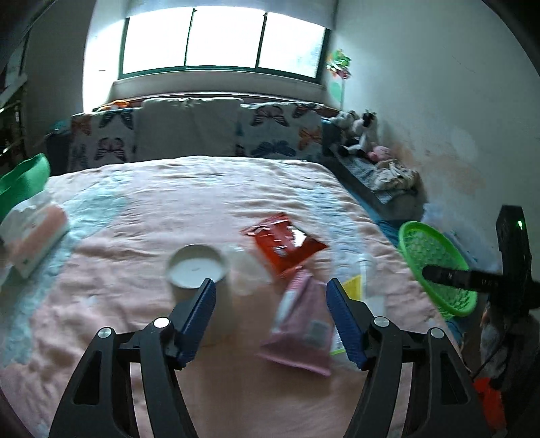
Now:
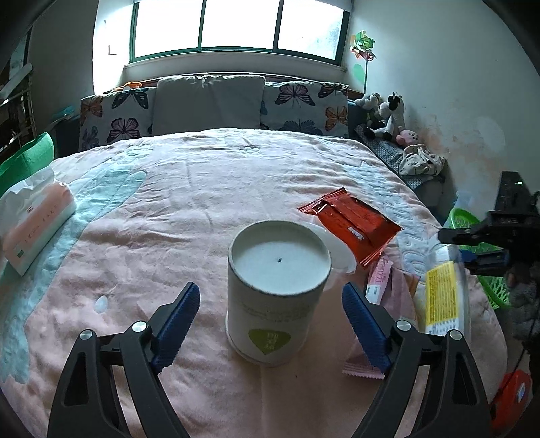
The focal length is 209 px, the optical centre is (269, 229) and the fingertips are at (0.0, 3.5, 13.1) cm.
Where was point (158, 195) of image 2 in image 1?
[136, 219]
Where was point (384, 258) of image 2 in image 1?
[304, 271]
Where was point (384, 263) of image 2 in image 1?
[302, 275]
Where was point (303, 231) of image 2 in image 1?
[214, 250]
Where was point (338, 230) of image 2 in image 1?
[266, 249]
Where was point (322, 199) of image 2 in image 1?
[261, 223]
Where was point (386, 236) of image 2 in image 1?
[308, 253]
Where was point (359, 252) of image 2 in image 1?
[281, 266]
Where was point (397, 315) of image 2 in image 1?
[308, 318]
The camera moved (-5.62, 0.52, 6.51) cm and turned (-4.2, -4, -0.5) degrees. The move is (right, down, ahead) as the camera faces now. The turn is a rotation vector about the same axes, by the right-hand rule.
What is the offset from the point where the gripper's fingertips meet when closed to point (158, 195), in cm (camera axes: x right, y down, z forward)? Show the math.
Same point in image 1: (136, 219)
Lens distortion: too large to triangulate
Depth by eye ≈ 26.3 cm
Right of the camera ≈ -15.7 cm
Down from the camera ≈ -4.8 cm
From the fingertips = (right, down, depth) − fingertips = (-15.7, -4.8, 26.3) − (0.0, 3.5, 13.1) = (-15.7, -8.3, 13.2) cm
If I closed now, would that point be between the fingertips? no
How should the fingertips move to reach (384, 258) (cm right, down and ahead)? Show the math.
Same point in image 1: (304, 271)
Lens distortion: too large to triangulate
Depth by eye ≈ 18.2 cm
Right of the camera ≈ 11.4 cm
Down from the camera ≈ 2.9 cm
From the fingertips = (right, down, depth) − fingertips = (11.4, 2.9, 18.2) − (0.0, 3.5, 13.1) = (11.4, -0.6, 5.1) cm
If I closed now, would that point be between the fingertips? no
